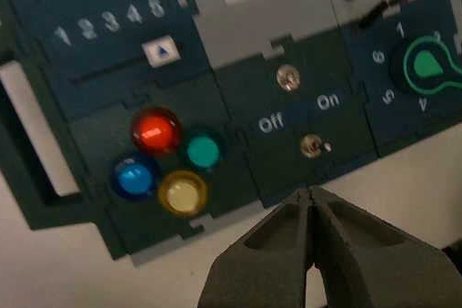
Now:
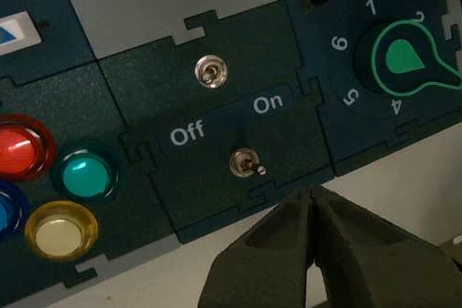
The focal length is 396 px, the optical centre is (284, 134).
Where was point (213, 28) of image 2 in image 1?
[289, 47]
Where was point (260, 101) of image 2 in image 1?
[322, 99]
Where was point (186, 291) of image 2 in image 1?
hidden
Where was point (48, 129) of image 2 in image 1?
[178, 118]
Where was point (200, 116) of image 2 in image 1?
[280, 109]
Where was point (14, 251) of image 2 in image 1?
[149, 208]
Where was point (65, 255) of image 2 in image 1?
[186, 210]
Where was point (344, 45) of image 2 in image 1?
[381, 58]
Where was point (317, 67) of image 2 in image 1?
[363, 75]
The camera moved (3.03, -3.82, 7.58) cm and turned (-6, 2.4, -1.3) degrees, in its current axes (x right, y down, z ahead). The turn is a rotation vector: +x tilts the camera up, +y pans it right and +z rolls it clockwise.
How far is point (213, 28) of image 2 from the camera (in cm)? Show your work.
In image 1: (289, 47)
Lens distortion: small
With the camera's turn undone = (289, 47) rotated by (6, -2.4, 1.3) degrees = (275, 2)
Parallax in x = 275 − 213 = 62 px
Pixels from centre = 275 − 284 = -9 px
Depth = (focal length × move right − pixels from centre × move ahead) ÷ parallax = (396 × 3.03 − (-9) × 7.58) ÷ 62 = (1199.88 − (-68.22)) ÷ 62 = 1268.1 ÷ 62 = 20.5 cm
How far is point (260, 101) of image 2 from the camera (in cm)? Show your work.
In image 1: (322, 99)
Lens distortion: small
With the camera's turn undone = (322, 99) rotated by (6, -2.4, 1.3) degrees = (307, 58)
Parallax in x = 307 − 260 = 47 px
Pixels from centre = 307 − 284 = 23 px
Depth = (focal length × move right − pixels from centre × move ahead) ÷ parallax = (396 × 3.03 − 23 × 7.58) ÷ 47 = (1199.88 − 174.34) ÷ 47 = 1025.54 ÷ 47 = 21.8 cm
